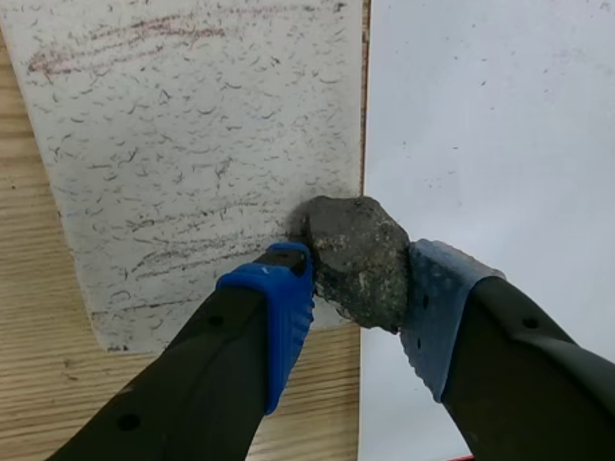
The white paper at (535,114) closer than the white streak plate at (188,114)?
No
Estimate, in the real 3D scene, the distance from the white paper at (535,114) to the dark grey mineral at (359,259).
Roughly 5 centimetres
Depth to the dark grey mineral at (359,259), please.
Roughly 12 centimetres
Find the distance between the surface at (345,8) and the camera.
Roughly 9 centimetres
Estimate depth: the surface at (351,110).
Roughly 10 centimetres
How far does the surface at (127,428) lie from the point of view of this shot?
Roughly 8 centimetres
